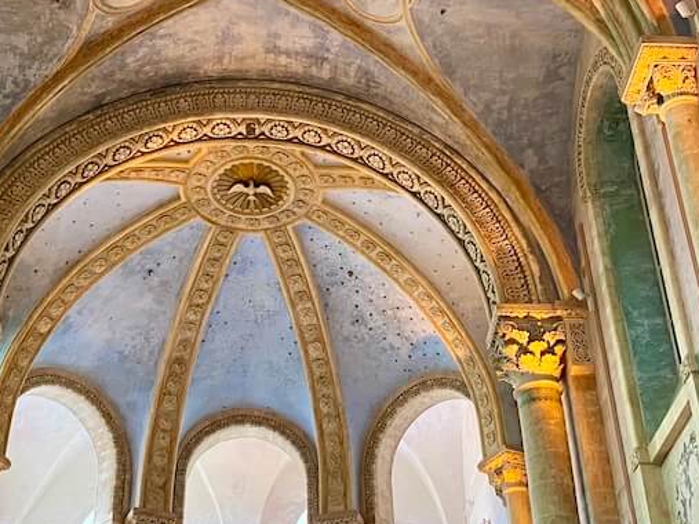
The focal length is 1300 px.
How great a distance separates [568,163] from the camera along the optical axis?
15764 millimetres

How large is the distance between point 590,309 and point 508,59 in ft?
10.1

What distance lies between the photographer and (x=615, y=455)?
1379 centimetres

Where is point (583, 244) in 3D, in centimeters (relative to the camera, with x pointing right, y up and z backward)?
(270, 20, -1523)

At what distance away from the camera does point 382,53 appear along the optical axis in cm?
1573

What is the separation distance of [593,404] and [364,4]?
17.4 feet

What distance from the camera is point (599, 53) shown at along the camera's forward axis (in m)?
14.3

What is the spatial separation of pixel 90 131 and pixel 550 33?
18.9ft

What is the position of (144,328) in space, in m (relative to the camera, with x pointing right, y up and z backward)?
(-3.30, -1.07, -20.86)

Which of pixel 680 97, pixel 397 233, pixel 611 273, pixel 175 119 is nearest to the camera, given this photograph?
pixel 680 97

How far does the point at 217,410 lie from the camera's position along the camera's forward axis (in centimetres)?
2148

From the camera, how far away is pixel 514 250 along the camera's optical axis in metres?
15.7

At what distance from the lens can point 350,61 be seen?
16283 millimetres

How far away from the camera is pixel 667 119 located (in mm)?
10803

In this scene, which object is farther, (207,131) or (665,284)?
(207,131)

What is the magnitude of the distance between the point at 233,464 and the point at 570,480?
39.6ft

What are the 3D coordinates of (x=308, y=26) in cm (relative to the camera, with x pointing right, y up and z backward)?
(-51, 288, -1593)

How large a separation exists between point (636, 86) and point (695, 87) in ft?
1.62

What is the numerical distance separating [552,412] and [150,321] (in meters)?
8.21

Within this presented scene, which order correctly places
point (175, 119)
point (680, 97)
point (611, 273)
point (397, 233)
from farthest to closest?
point (397, 233) > point (175, 119) > point (611, 273) > point (680, 97)

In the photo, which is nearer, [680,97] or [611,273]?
[680,97]

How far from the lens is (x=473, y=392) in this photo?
18.9 meters

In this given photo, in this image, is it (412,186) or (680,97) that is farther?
(412,186)
